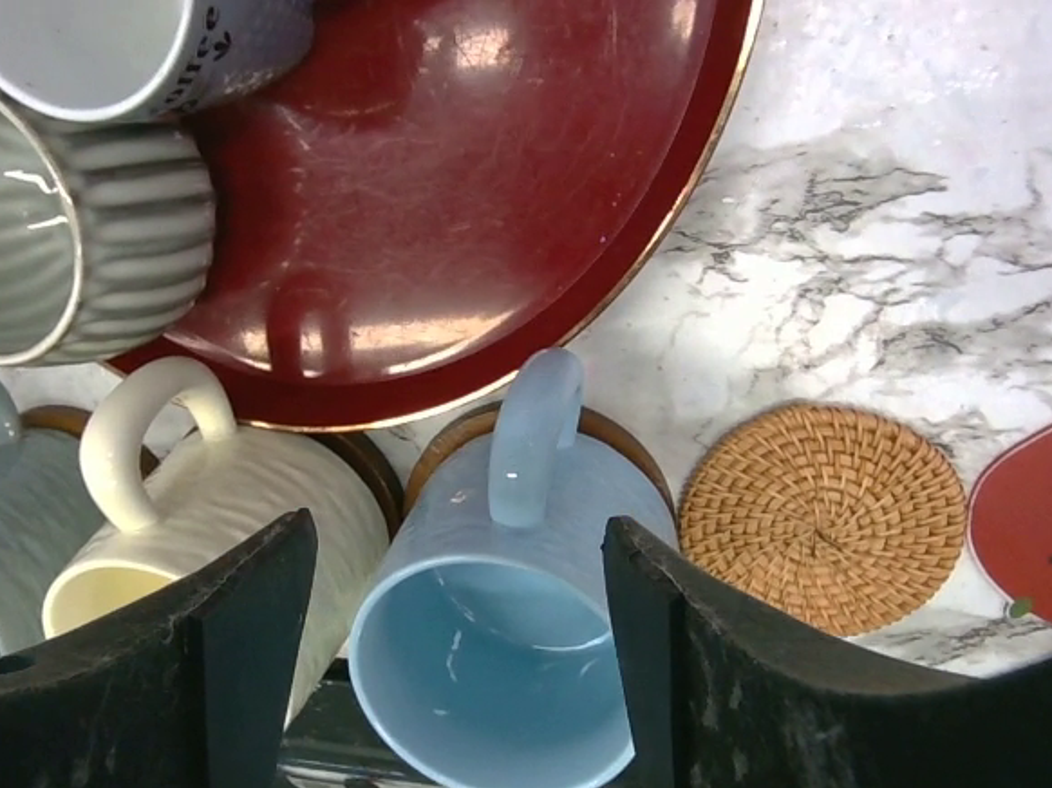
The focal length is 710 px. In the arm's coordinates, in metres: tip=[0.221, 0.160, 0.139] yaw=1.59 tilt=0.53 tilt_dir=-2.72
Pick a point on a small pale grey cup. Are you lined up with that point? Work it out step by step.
Small pale grey cup: at (38, 281)
Spot straight below the gripper: (500, 449)
Offset right in the picture: about -0.187 m
Offset up in the picture: about 0.034 m
Picture right, in the arm's axes = (cos(yaw), sin(yaw)) = (cos(1.59), sin(1.59)) = (-0.019, 1.000)
Picture up, in the arm's axes = (-sin(yaw), cos(yaw)) = (-1.000, -0.019)
Move = offset right * picture right + offset up * picture up = -0.187 * (-0.019, 1.000) + 0.034 * (-1.000, -0.019) = (-0.030, -0.188) m
Target = tip + move = (0.221, 0.160) + (-0.030, -0.188) = (0.191, -0.028) m
Distance to move = sqrt((-0.030)^2 + (-0.188)^2) = 0.190 m
Lined up (within 0.02 m)? 0.190 >= 0.02, so no
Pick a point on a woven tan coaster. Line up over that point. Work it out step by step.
Woven tan coaster: at (826, 510)
Spot straight below the gripper: (500, 449)
Offset right in the picture: about 0.104 m
Offset up in the picture: about -0.049 m
Picture right, in the arm's axes = (cos(yaw), sin(yaw)) = (cos(1.59), sin(1.59)) = (-0.019, 1.000)
Picture up, in the arm's axes = (-sin(yaw), cos(yaw)) = (-1.000, -0.019)
Move = offset right * picture right + offset up * picture up = 0.104 * (-0.019, 1.000) + (-0.049) * (-1.000, -0.019) = (0.047, 0.105) m
Target = tip + move = (0.221, 0.160) + (0.047, 0.105) = (0.268, 0.265) m
Distance to move = sqrt(0.047^2 + 0.105^2) = 0.115 m
Lined up before the move (within 0.02 m)? 0.115 >= 0.02, so no
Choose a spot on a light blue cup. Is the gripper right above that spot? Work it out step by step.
Light blue cup: at (485, 673)
Spot straight below the gripper: (500, 449)
Offset right in the picture: about -0.014 m
Offset up in the picture: about -0.104 m
Picture right, in the arm's axes = (cos(yaw), sin(yaw)) = (cos(1.59), sin(1.59)) = (-0.019, 1.000)
Picture up, in the arm's axes = (-sin(yaw), cos(yaw)) = (-1.000, -0.019)
Move = offset right * picture right + offset up * picture up = -0.014 * (-0.019, 1.000) + (-0.104) * (-1.000, -0.019) = (0.104, -0.012) m
Target = tip + move = (0.221, 0.160) + (0.104, -0.012) = (0.325, 0.148) m
Distance to move = sqrt(0.104^2 + (-0.012)^2) = 0.105 m
Lined up (within 0.02 m)? 0.105 >= 0.02, so no
